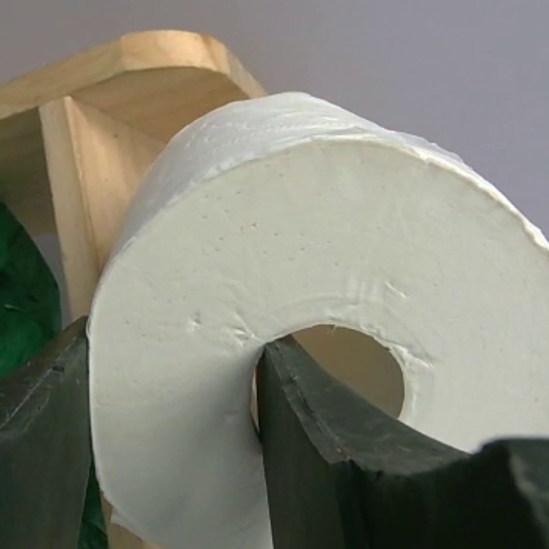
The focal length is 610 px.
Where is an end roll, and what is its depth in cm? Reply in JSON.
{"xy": [342, 276], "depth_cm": 12.7}
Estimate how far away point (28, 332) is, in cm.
31.4
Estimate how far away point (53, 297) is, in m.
0.346
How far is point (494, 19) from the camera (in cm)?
36.3
